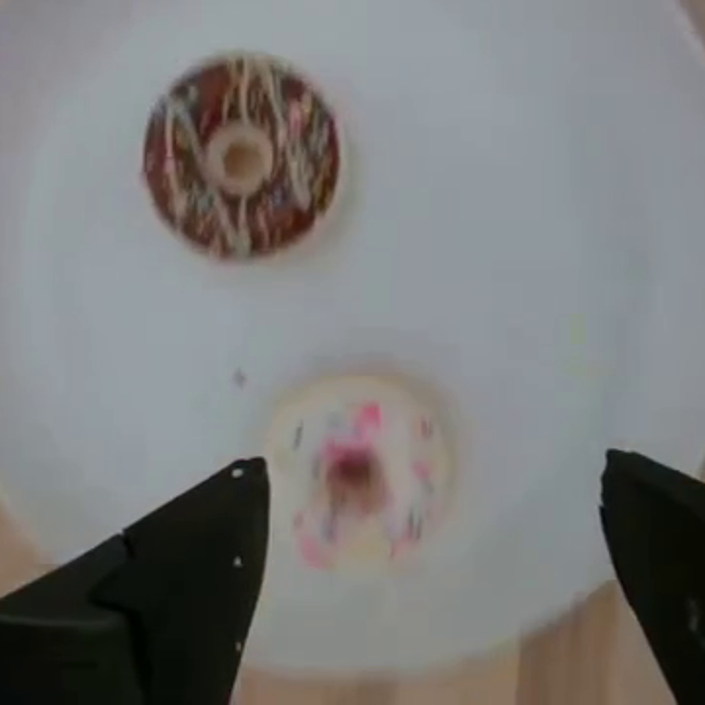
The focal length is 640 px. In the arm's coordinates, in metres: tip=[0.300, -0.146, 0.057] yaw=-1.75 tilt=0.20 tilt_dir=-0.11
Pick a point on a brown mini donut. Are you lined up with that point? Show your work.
Brown mini donut: pixel (245, 159)
Going straight down, the gripper lands at: (415, 403)
Gap right in the picture ≈ -0.039 m
Gap up in the picture ≈ 0.059 m
Picture right, in the arm's axes = (cos(yaw), sin(yaw)) = (cos(-1.75), sin(-1.75)) = (-0.178, -0.984)
Picture up, in the arm's axes = (-sin(yaw), cos(yaw)) = (0.984, -0.178)
Move = gap right × picture right + gap up × picture up = -0.039 × (-0.178, -0.984) + 0.059 × (0.984, -0.178) = (0.065, 0.028) m
Target = tip + move = (0.300, -0.146) + (0.065, 0.028) = (0.365, -0.118) m
Distance to move = √(0.065² + 0.028²) = 0.071 m
Lined up (within 0.02 m)? 0.071 ≥ 0.02, so no
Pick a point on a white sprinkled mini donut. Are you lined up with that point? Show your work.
White sprinkled mini donut: pixel (351, 470)
Going straight down, the gripper lands at: (415, 403)
Gap right in the picture ≈ -0.016 m
Gap up in the picture ≈ -0.017 m
Picture right, in the arm's axes = (cos(yaw), sin(yaw)) = (cos(-1.75), sin(-1.75)) = (-0.178, -0.984)
Picture up, in the arm's axes = (-sin(yaw), cos(yaw)) = (0.984, -0.178)
Move = gap right × picture right + gap up × picture up = -0.016 × (-0.178, -0.984) + (-0.017) × (0.984, -0.178) = (-0.014, 0.019) m
Target = tip + move = (0.300, -0.146) + (-0.014, 0.019) = (0.286, -0.127) m
Distance to move = √((-0.014)² + 0.019²) = 0.024 m
Lined up (within 0.02 m)? 0.024 ≥ 0.02, so no
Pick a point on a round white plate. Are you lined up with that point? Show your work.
Round white plate: pixel (623, 216)
Going straight down, the gripper lands at: (415, 403)
Gap right in the picture ≈ 0.051 m
Gap up in the picture ≈ 0.047 m
Picture right, in the arm's axes = (cos(yaw), sin(yaw)) = (cos(-1.75), sin(-1.75)) = (-0.178, -0.984)
Picture up, in the arm's axes = (-sin(yaw), cos(yaw)) = (0.984, -0.178)
Move = gap right × picture right + gap up × picture up = 0.051 × (-0.178, -0.984) + 0.047 × (0.984, -0.178) = (0.037, -0.059) m
Target = tip + move = (0.300, -0.146) + (0.037, -0.059) = (0.337, -0.205) m
Distance to move = √(0.037² + (-0.059)²) = 0.070 m
Lined up (within 0.02 m)? 0.070 ≥ 0.02, so no
